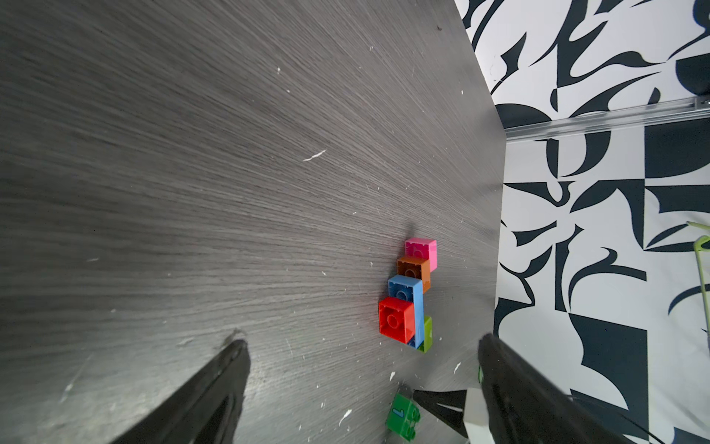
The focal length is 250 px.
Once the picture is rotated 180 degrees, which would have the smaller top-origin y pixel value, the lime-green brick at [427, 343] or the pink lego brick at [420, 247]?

the lime-green brick

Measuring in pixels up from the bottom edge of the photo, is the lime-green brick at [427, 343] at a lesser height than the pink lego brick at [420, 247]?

yes

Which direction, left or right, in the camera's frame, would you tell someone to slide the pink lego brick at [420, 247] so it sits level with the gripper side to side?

left

